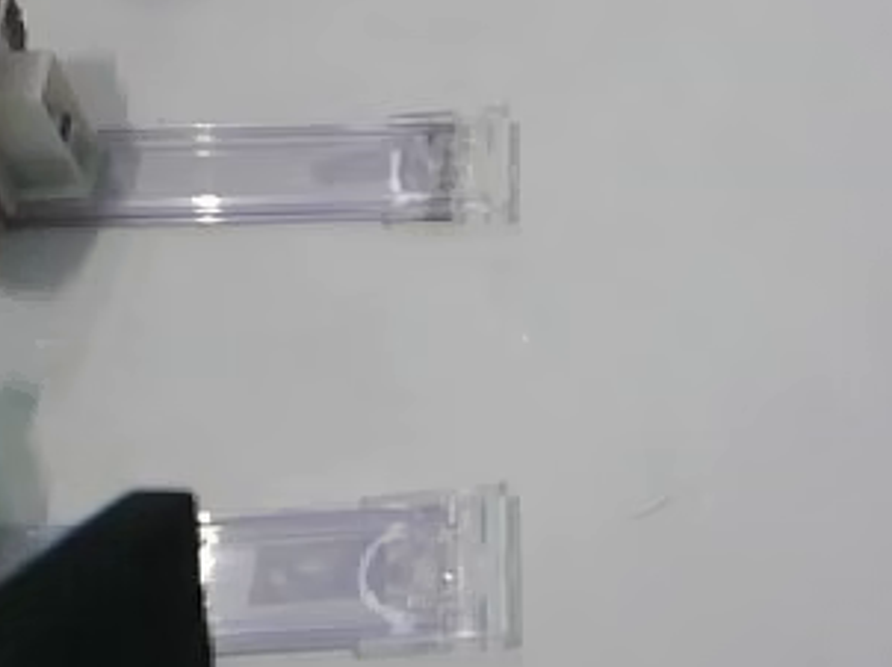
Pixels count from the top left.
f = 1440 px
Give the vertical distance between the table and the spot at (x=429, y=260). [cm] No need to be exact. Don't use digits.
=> Zero centimetres.
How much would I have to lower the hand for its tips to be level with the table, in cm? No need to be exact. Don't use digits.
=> Twenty centimetres.
